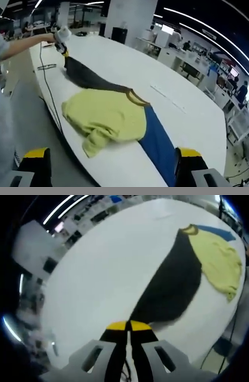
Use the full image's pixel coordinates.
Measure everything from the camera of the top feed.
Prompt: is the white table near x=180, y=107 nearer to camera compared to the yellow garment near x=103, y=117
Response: No

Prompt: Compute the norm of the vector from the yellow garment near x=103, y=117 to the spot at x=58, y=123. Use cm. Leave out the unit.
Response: 18

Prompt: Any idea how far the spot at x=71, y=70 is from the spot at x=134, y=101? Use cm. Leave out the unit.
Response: 39

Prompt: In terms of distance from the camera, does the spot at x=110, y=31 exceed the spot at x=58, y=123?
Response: Yes

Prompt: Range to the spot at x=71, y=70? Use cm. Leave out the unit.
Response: 56

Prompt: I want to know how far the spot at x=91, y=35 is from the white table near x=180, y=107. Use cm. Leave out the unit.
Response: 166

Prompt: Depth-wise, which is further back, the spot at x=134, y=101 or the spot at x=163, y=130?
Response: spot at x=134, y=101

